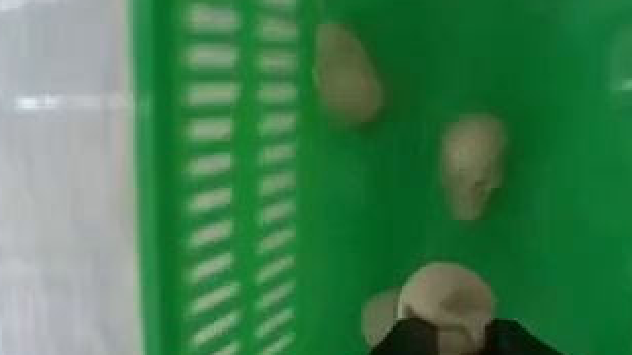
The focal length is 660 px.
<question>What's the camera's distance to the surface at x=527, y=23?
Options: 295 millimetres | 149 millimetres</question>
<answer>149 millimetres</answer>
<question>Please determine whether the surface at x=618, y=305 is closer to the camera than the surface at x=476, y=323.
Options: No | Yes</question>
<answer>No</answer>
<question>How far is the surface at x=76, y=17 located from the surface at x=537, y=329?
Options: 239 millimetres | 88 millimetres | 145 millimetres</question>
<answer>145 millimetres</answer>
